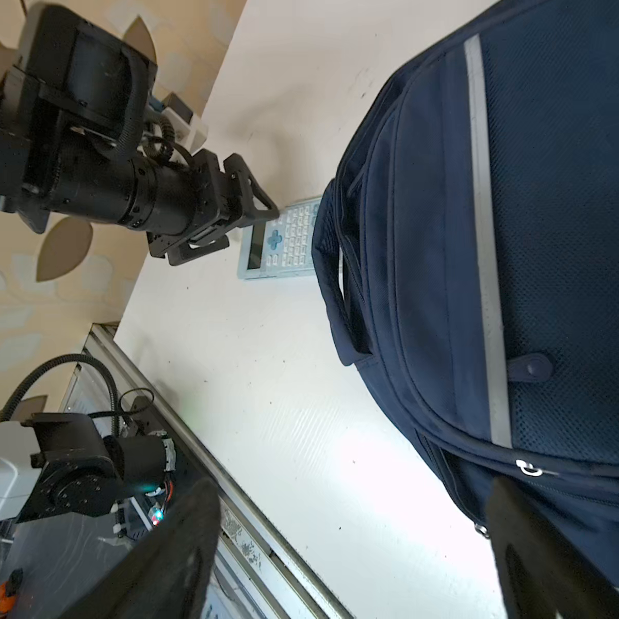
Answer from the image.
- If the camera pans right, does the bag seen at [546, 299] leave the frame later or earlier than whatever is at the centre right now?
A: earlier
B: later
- B: later
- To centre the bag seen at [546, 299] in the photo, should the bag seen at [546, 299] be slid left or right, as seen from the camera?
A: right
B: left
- B: left
